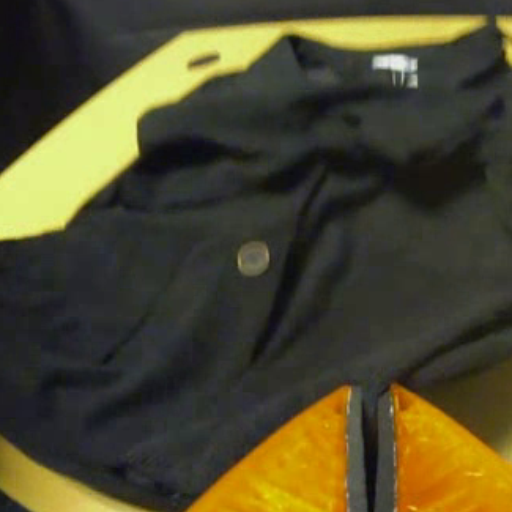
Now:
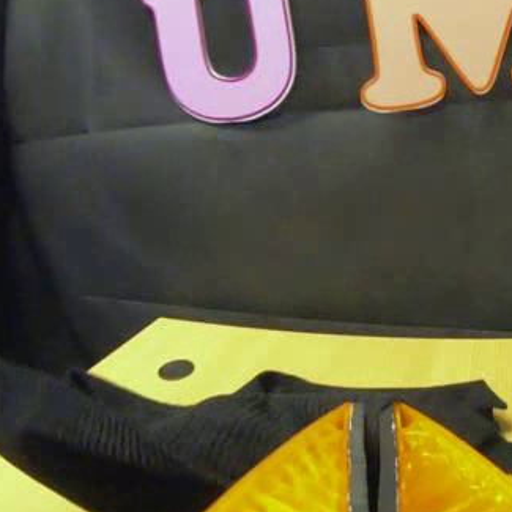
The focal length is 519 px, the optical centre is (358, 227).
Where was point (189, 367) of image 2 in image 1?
[215, 57]
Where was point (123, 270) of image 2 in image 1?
[144, 1]
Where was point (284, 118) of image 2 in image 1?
out of view
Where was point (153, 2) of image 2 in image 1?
out of view
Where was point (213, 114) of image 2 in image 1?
out of view
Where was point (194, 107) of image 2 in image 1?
out of view
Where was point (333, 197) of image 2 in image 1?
out of view
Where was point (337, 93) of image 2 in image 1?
out of view
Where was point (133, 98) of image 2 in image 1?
out of view
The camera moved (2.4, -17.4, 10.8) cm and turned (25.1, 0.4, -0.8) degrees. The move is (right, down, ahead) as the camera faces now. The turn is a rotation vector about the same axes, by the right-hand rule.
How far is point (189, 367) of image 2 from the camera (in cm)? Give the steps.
Match in image 1: (215, 57)
Lens distortion: too large to triangulate
Depth by eye ≈ 63.5 cm
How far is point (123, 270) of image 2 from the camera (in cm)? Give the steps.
Match in image 1: (144, 1)
Lens distortion: too large to triangulate
Depth by eye ≈ 91.0 cm
